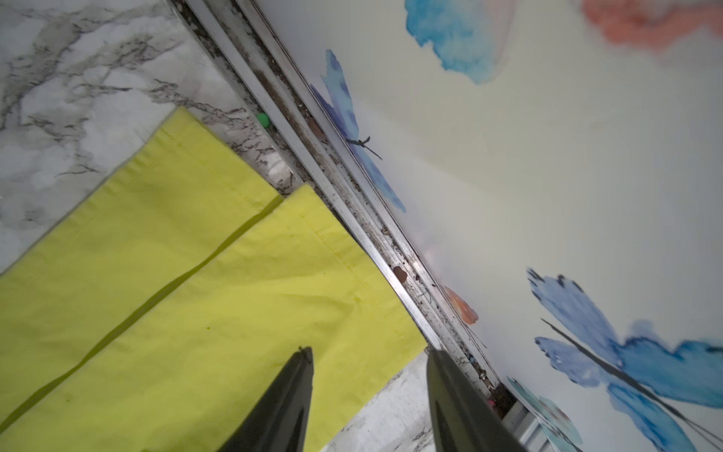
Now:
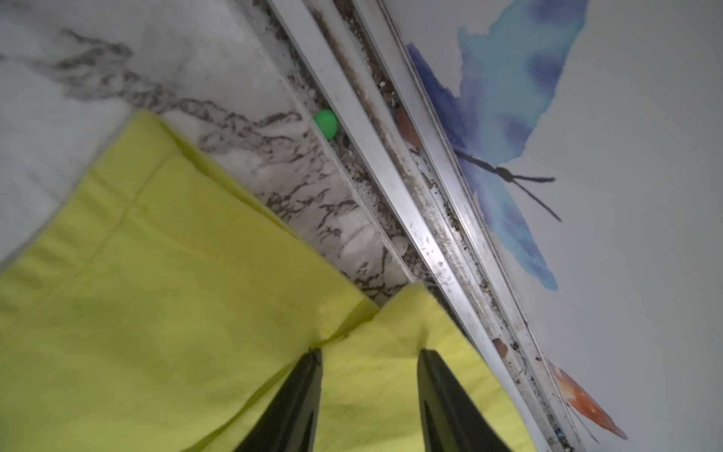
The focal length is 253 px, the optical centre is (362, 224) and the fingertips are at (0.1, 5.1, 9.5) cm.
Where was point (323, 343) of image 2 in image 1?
[260, 217]
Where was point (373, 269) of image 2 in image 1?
[285, 183]
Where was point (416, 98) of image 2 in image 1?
[320, 112]
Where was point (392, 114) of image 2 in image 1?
[306, 120]
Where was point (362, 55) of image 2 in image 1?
[287, 91]
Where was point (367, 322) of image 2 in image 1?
[279, 205]
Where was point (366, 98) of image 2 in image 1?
[290, 112]
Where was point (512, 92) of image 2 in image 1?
[342, 99]
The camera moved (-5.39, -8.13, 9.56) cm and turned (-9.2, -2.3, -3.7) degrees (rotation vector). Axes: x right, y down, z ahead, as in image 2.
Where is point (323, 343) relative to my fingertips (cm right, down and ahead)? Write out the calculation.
Same point in image 1: (260, 217)
Lens distortion: small
Without the rotation = (260, 217) rotated by (9.2, 2.3, 3.7) degrees = (272, 170)
Shift in y = 170 - 343 = -173 px
Pixels from centre = 170 - 224 = -54 px
Depth = (focal length * move down - pixels from centre * move ahead) / shift = (253 * (-8.13) - (-54) * 9.56) / (-173) = (-2056.89 - (-516.24)) / (-173) = -1540.65 / (-173) = 8.9 cm
Right of the camera ≈ -1.4 cm
Down from the camera ≈ 3.9 cm
From the fingertips = (right, down, depth) - fingertips = (-1.4, 3.9, 8.9) - (0.1, 5.1, 9.5) = (-1.5, -1.2, -0.6) cm
Between the fingers? maybe
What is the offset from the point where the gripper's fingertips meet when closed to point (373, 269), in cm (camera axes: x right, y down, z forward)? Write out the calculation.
Same point in image 1: (285, 183)
Lens distortion: small
Without the rotation = (285, 183) rotated by (9.2, 2.3, 3.7) degrees = (297, 136)
Shift in y = 136 - 269 = -133 px
Pixels from centre = 136 - 224 = -88 px
Depth = (focal length * move down - pixels from centre * move ahead) / shift = (253 * (-8.13) - (-88) * 9.56) / (-133) = (-2056.89 - (-841.28)) / (-133) = -1215.61 / (-133) = 9.1 cm
Right of the camera = (x - centre x) * depth / focal length = (373 - 362) * 9.1 / 253 = 0.4 cm
Down from the camera = (y - centre y) * depth / focal length = (269 - 224) * 9.1 / 253 = 1.6 cm
From the fingertips = (right, down, depth) - fingertips = (0.4, 1.6, 9.1) - (0.1, 5.1, 9.5) = (0.3, -3.5, -0.4) cm
Between the fingers? no
